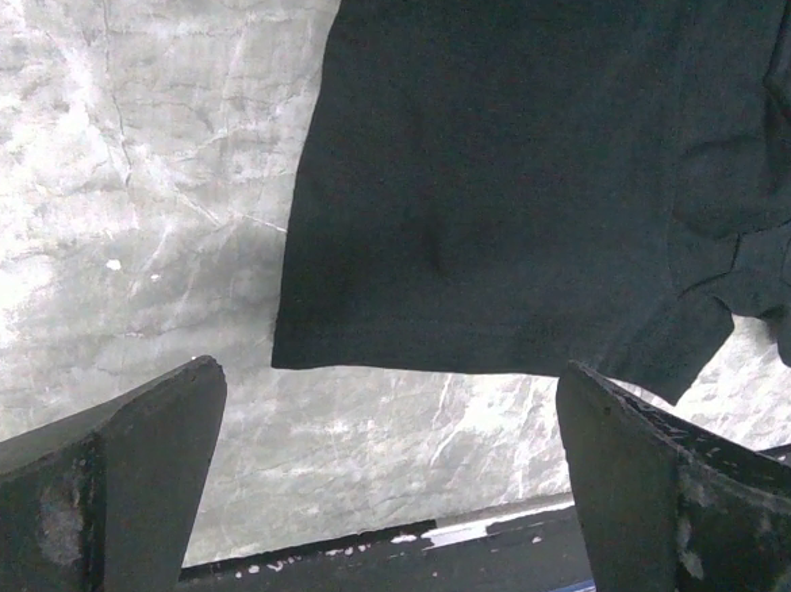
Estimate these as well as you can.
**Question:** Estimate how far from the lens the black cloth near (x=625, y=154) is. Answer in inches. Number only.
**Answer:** 8.3

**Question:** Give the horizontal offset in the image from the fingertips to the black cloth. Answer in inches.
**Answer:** right: 3.3

